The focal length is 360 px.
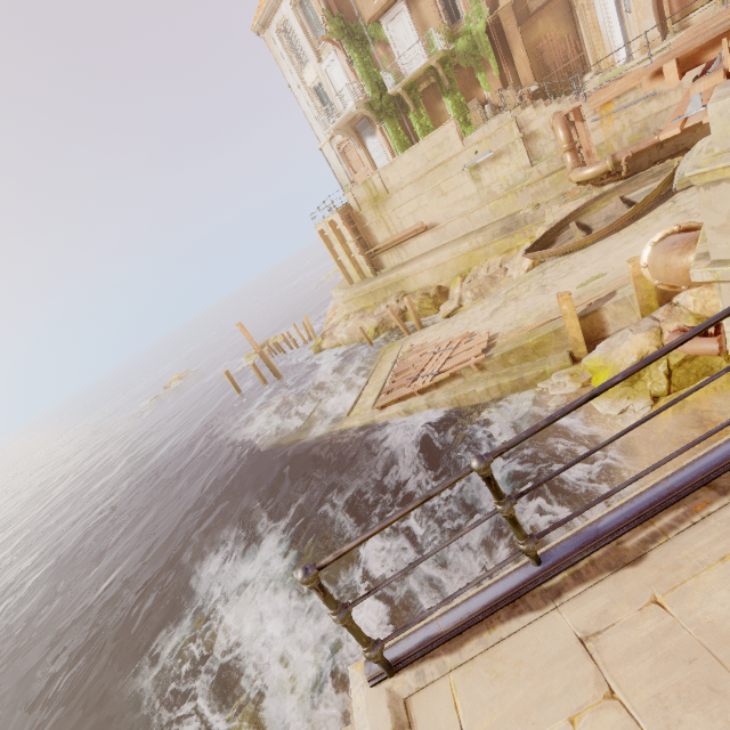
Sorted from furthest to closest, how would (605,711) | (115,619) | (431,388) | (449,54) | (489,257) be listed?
(449,54) > (489,257) > (115,619) > (431,388) > (605,711)

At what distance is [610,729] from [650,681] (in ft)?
0.96

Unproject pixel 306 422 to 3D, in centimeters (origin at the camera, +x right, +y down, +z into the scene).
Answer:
(-306, 300, 1898)

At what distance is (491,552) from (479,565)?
0.39 m

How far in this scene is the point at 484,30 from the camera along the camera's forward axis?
20062mm

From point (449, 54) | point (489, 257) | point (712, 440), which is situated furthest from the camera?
point (449, 54)

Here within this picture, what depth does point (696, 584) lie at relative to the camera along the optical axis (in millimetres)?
1941

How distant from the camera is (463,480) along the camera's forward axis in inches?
428

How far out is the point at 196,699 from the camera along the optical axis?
955 centimetres

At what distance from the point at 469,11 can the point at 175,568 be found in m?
31.8

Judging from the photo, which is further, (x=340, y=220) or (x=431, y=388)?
(x=340, y=220)

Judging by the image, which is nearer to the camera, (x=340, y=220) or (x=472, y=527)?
(x=472, y=527)

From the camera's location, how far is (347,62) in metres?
23.3

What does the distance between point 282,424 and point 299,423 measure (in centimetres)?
172

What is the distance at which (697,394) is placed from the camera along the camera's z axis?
8070 mm

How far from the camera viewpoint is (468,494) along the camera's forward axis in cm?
1036

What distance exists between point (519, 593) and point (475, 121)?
26.5 meters

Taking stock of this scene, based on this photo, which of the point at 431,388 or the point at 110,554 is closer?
the point at 431,388

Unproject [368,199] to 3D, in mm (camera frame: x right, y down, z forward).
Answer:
(258, -10735, 23609)

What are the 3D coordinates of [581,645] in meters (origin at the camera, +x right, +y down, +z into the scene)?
(1.18, 1.52, 1.98)

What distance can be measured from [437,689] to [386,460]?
38.4 ft

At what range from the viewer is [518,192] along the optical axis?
62.2ft

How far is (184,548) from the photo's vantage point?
16.7 m
